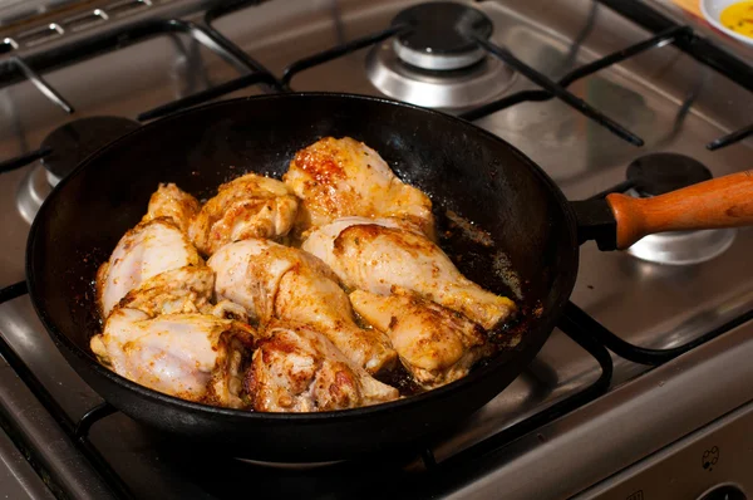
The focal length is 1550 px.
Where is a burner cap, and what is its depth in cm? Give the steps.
Position in the image: (80, 142)
Endpoints: (42, 163), (127, 118)
Size in the image = √((127 - 42)² + (163 - 118)²) = 96 px
Physical size ≈ 6.2 cm
Depth = focal length × physical size / size in the image = 1550 × 6.2 / 96 = 100.1 cm
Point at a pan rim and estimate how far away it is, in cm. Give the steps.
Position in the image: (308, 416)
Endpoints: (29, 284), (575, 269)
Size in the image = √((575 - 29)² + (284 - 269)²) = 546 px
Physical size ≈ 27.0 cm
Depth = focal length × physical size / size in the image = 1550 × 27.0 / 546 = 76.6 cm
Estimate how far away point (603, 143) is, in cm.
102.8
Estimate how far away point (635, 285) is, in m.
0.916
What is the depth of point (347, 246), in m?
0.875
